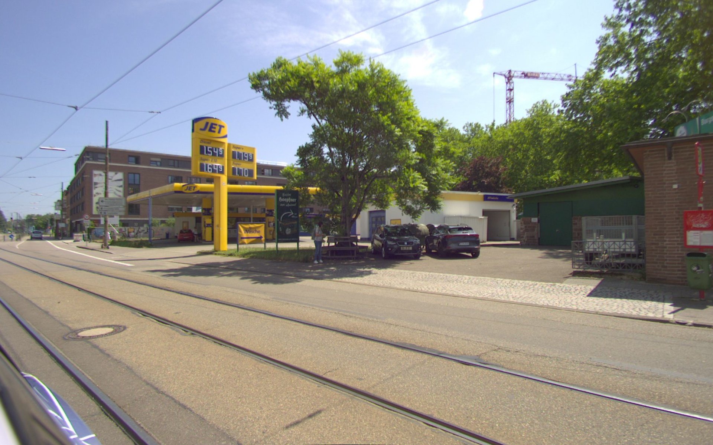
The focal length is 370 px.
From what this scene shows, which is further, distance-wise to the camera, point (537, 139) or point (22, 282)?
point (537, 139)

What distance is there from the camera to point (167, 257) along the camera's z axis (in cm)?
2335

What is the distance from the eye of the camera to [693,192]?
859cm

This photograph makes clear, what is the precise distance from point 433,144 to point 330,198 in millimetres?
7190

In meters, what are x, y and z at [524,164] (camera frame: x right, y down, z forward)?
(21.72, -6.88, 46.39)

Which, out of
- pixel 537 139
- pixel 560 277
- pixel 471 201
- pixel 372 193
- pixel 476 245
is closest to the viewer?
pixel 560 277

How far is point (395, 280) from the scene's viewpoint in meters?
11.2

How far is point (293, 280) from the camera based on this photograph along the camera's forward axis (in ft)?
37.1

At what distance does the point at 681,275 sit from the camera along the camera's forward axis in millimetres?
8714

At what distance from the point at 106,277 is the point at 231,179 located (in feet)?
38.6

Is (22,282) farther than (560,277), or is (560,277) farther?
(22,282)

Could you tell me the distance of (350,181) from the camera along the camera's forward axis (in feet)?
57.8

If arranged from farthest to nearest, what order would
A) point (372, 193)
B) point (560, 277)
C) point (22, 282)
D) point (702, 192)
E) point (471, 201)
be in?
point (471, 201), point (372, 193), point (22, 282), point (560, 277), point (702, 192)

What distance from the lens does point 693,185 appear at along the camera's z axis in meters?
8.57

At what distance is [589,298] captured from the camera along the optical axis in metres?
7.92

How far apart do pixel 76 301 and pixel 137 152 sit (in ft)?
262

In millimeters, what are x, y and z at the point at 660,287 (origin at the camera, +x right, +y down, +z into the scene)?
(7129, 1487, 8523)

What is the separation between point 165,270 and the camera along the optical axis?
14554 mm

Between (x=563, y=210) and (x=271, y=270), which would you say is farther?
(x=563, y=210)

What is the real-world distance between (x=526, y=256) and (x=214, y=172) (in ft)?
58.0

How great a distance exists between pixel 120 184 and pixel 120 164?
3.89m

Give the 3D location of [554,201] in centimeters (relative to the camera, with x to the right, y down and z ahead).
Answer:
(1269, -121, 2309)

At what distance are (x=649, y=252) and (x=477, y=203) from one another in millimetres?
26217
